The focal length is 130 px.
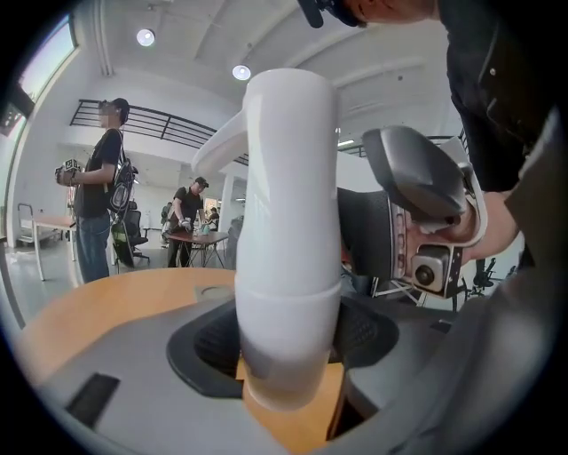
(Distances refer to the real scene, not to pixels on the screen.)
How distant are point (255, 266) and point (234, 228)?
190.8cm

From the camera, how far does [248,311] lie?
0.572ft

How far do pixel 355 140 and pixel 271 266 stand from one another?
10497 mm

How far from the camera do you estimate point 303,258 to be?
0.172 metres

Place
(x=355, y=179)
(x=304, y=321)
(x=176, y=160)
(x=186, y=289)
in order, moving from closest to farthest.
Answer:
(x=304, y=321), (x=186, y=289), (x=355, y=179), (x=176, y=160)

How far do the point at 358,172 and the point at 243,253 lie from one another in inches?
135.16

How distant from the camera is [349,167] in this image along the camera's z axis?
9.776 ft

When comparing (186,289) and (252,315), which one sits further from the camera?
(186,289)

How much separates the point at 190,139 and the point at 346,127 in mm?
8535

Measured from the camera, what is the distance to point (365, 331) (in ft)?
0.568

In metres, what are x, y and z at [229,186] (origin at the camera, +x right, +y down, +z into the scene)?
(-2.356, -1.664, 5.294)

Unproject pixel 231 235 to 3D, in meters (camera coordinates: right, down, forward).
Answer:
(-0.853, 0.150, 2.024)

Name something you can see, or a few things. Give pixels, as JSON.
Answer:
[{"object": "bottle", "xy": [287, 221]}]

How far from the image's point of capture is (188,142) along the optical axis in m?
3.954

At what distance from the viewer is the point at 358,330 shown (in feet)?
0.579

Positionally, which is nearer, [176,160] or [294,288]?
[294,288]

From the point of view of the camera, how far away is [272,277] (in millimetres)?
169

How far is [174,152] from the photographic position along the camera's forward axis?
357.1 cm
